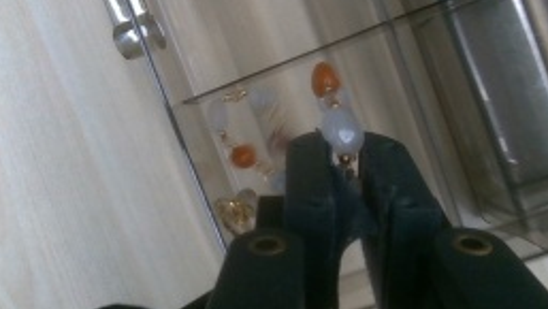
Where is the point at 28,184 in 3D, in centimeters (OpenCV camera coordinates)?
(-9.5, 1.2, 18.6)

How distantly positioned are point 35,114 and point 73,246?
0.054 meters

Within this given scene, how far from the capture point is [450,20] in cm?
17.6

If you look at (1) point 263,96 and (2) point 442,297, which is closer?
(2) point 442,297

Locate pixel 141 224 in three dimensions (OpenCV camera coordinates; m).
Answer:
(-0.052, 0.028, 0.188)

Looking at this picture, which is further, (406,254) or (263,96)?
(263,96)

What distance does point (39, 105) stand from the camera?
0.183 metres

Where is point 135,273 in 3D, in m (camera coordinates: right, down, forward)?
(-0.055, 0.048, 0.191)

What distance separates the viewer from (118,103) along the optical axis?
0.182 meters

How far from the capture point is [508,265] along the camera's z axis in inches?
2.60

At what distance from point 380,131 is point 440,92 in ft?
0.092

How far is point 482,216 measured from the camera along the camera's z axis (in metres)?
0.187

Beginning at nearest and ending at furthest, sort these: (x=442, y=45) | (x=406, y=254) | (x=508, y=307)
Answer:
(x=508, y=307) → (x=406, y=254) → (x=442, y=45)

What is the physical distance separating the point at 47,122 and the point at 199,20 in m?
0.071

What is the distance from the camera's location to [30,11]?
0.585 ft

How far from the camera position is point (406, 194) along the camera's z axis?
0.079 meters

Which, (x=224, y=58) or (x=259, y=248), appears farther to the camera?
(x=224, y=58)

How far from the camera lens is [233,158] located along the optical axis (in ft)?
0.605

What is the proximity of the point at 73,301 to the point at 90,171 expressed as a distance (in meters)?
0.054

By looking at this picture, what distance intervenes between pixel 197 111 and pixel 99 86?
3.9 cm

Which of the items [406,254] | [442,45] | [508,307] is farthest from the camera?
[442,45]

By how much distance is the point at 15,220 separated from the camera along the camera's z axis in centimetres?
18.8

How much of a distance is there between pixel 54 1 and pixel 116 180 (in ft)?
0.237
